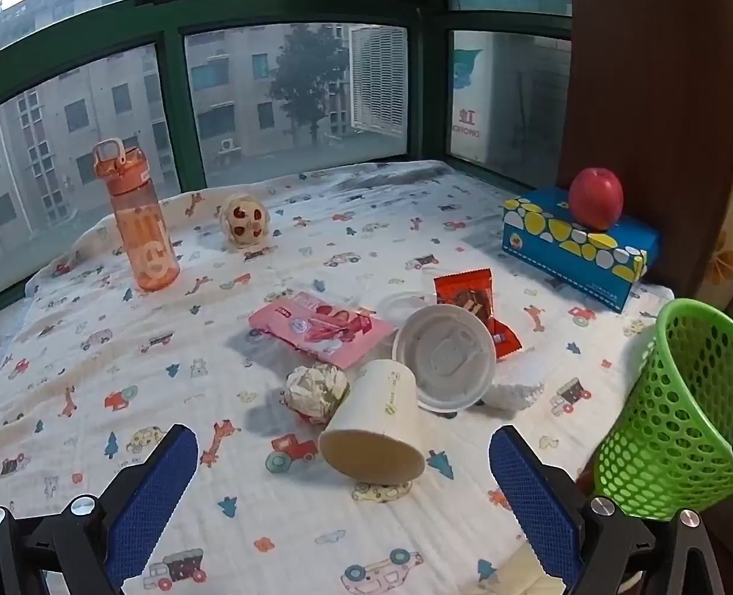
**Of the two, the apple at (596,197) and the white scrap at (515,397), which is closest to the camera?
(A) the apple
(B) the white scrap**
(B) the white scrap

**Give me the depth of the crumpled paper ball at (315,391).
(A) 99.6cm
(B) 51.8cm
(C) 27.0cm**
(C) 27.0cm

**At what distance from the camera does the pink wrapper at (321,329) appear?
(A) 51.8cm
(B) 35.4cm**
(B) 35.4cm

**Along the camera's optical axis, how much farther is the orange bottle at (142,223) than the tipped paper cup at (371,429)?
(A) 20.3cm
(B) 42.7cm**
(A) 20.3cm

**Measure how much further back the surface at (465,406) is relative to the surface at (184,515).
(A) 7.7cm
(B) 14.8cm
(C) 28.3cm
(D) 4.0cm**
(A) 7.7cm

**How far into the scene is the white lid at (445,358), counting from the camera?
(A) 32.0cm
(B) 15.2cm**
(A) 32.0cm

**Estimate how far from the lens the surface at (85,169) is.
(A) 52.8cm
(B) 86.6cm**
(A) 52.8cm

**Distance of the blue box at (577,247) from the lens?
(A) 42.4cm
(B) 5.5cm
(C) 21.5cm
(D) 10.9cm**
(A) 42.4cm

